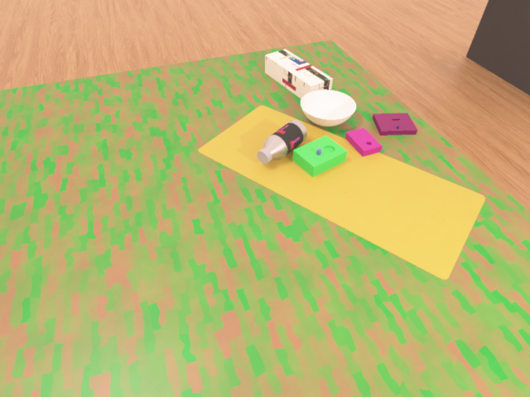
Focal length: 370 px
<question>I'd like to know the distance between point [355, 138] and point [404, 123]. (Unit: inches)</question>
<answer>5.7 in</answer>
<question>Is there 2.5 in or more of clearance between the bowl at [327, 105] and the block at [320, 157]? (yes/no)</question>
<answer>No</answer>
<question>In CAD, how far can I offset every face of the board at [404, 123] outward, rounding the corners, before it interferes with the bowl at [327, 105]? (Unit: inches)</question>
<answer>2.2 in</answer>
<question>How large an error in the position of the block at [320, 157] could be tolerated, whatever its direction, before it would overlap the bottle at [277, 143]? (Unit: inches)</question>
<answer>0.3 in</answer>
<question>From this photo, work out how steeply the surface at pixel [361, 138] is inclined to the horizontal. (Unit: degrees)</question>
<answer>0 deg</answer>
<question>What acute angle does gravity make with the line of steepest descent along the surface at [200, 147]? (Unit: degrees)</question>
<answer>88 deg</answer>
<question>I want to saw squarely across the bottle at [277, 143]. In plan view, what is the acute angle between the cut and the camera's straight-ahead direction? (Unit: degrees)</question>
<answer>51 deg</answer>
